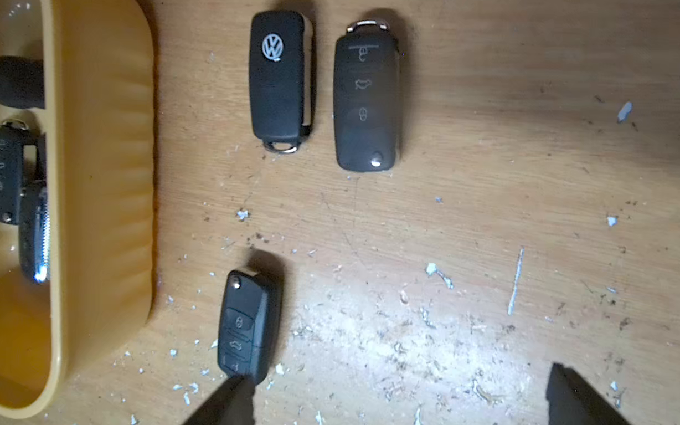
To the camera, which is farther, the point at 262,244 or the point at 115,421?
the point at 115,421

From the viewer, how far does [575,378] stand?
87 mm

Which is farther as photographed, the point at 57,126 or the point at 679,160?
the point at 57,126

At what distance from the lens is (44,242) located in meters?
0.282

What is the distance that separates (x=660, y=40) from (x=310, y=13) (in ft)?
0.537

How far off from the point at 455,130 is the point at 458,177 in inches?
0.85

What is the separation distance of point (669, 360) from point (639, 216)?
0.061 meters

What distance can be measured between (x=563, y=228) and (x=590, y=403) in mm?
102

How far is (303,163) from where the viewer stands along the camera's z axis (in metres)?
0.212

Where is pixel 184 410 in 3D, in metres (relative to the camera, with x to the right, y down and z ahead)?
(-0.103, 0.124, 0.282)

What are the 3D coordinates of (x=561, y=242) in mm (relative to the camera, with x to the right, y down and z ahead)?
(103, 13, 161)

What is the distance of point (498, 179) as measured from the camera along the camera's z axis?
6.63 inches

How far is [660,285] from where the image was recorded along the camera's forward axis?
147mm

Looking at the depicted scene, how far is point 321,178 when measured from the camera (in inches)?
8.22

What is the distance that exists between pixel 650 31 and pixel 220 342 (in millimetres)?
262

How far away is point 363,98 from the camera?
173mm

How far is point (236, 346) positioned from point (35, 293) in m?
0.187

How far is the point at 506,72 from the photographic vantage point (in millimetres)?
159

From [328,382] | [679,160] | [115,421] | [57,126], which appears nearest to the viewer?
[679,160]

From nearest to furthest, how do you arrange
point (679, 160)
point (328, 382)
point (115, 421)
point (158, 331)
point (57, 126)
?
point (679, 160) → point (57, 126) → point (328, 382) → point (158, 331) → point (115, 421)

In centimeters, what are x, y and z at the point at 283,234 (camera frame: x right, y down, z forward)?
(-3.1, 1.1, 22.5)

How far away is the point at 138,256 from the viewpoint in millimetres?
252
